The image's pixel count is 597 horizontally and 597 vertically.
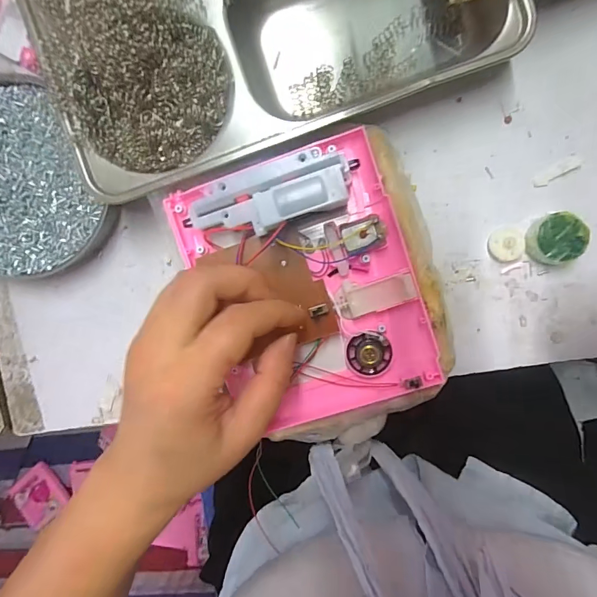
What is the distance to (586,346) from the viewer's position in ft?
0.88

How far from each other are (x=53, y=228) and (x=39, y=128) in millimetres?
68

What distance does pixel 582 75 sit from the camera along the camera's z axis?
263 mm

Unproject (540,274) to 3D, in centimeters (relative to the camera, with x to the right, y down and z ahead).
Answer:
(16.7, -1.7, 27.5)

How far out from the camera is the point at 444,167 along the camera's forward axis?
0.28 m

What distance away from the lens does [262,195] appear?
0.715ft

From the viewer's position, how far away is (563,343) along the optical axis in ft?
0.90

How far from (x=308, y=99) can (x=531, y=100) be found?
149 mm

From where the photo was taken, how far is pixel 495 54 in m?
0.23

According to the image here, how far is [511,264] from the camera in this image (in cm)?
27.6

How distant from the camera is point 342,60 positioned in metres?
0.27

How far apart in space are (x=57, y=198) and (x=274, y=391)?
0.688 ft

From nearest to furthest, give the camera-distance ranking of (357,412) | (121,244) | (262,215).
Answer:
1. (262,215)
2. (357,412)
3. (121,244)

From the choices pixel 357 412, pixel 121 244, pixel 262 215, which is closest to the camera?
pixel 262 215

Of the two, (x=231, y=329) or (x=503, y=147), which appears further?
(x=503, y=147)

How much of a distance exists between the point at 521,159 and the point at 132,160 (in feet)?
0.84

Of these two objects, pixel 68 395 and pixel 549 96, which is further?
pixel 68 395

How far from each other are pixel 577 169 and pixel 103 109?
0.31 m

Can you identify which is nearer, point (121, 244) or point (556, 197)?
point (556, 197)

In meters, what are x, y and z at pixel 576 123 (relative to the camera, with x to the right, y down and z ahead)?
(0.185, -0.117, 0.266)

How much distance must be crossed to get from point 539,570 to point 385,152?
0.796ft

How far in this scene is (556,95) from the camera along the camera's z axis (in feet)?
0.87

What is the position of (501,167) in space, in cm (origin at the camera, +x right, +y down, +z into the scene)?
(13.8, -9.0, 27.1)
